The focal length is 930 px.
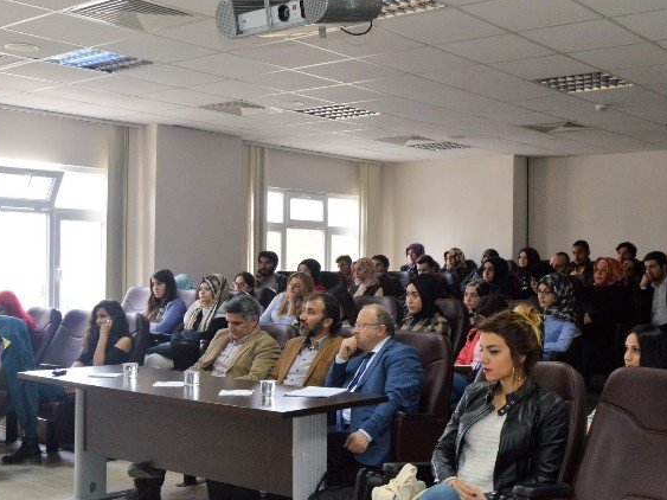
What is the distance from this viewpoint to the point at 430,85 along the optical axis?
26.4 feet

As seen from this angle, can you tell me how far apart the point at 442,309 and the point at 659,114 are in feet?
12.5

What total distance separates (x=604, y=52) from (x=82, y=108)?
5594 mm

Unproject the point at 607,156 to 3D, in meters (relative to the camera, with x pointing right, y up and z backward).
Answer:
(3.73, 1.27, -12.38)

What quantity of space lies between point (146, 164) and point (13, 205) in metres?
1.48

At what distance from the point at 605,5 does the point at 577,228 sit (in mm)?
7526

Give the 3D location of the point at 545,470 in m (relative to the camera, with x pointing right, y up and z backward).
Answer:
(0.70, -0.73, -3.00)

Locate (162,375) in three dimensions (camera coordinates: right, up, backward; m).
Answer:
(-0.93, -0.69, -5.18)

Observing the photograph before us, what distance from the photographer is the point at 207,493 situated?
5.32 meters

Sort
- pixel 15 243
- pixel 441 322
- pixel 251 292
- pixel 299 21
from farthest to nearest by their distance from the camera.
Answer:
pixel 15 243, pixel 251 292, pixel 441 322, pixel 299 21

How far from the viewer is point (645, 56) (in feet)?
22.0

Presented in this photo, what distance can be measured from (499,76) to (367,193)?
6.49m

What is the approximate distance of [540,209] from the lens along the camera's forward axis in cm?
1300

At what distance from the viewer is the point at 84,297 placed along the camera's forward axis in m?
11.0

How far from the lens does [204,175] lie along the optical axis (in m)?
11.3

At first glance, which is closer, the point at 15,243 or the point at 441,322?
the point at 441,322

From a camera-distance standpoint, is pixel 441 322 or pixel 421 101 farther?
pixel 421 101

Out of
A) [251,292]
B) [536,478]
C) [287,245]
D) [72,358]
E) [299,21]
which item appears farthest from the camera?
[287,245]

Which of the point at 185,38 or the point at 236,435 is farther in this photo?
the point at 185,38

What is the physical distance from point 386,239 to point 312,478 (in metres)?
10.4

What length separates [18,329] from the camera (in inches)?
249

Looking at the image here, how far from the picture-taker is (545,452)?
302cm

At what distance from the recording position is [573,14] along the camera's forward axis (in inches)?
224
